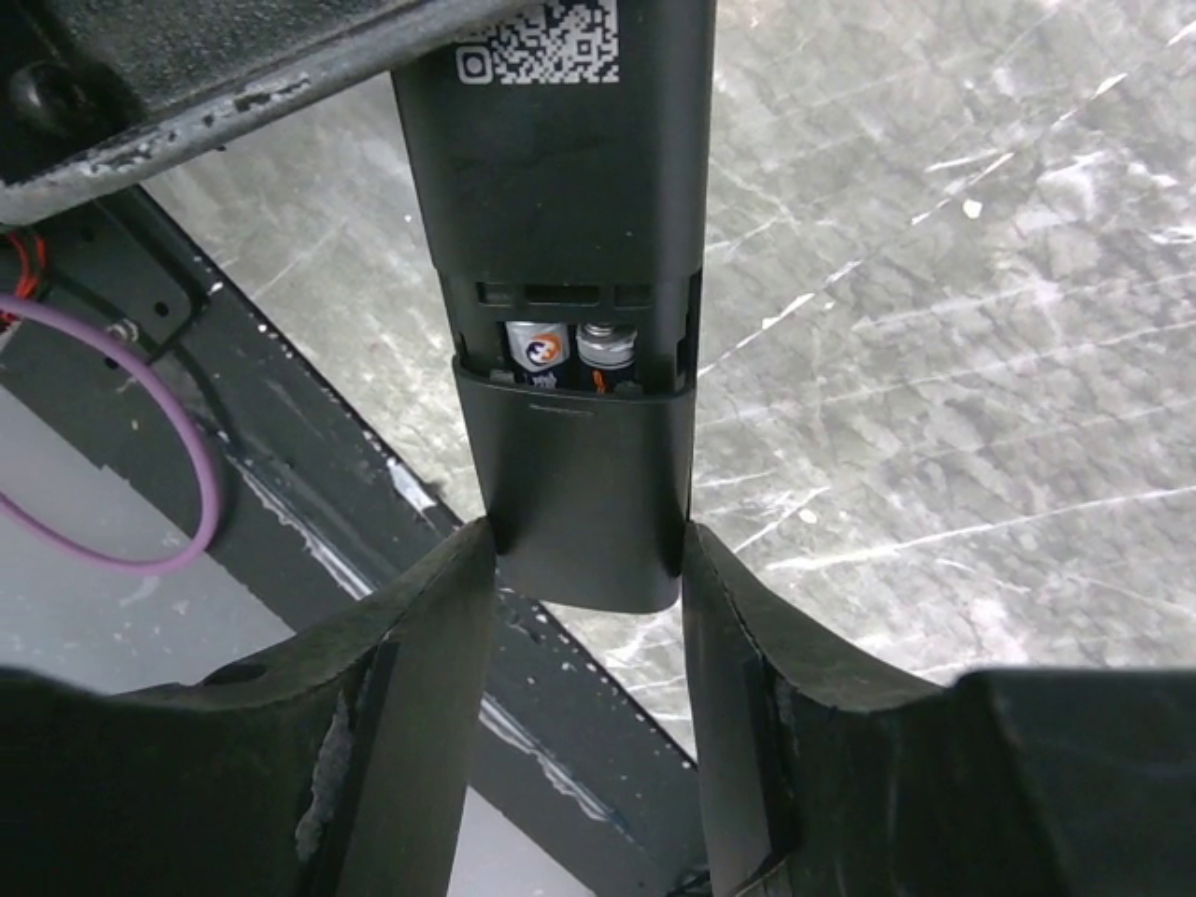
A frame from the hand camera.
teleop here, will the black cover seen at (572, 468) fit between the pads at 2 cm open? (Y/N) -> N.
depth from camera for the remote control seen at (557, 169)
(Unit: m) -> 0.093 m.
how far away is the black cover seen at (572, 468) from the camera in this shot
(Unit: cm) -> 12.6 cm.
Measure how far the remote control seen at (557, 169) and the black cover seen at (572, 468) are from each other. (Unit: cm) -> 5.1 cm.
